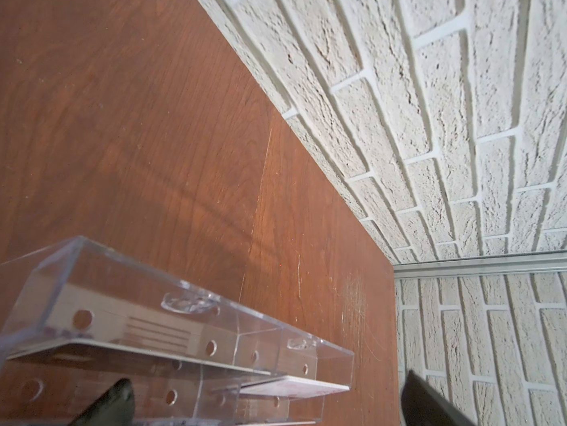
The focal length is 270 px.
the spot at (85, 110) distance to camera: 17 cm
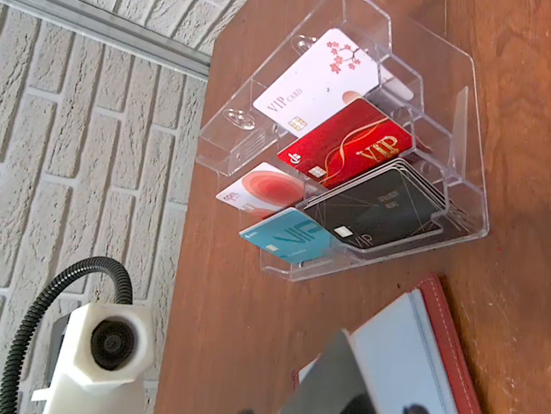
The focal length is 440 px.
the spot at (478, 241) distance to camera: 22 cm
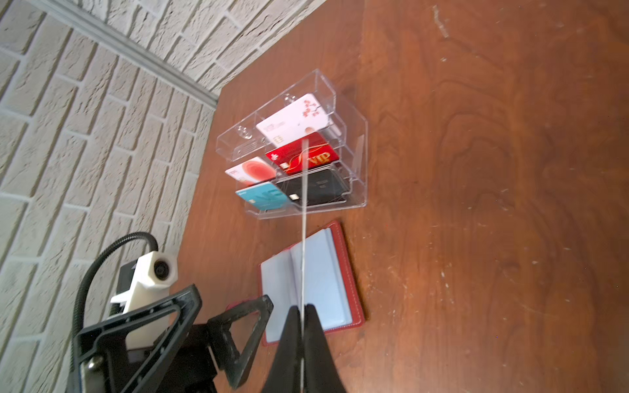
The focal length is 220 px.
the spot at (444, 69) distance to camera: 23 cm
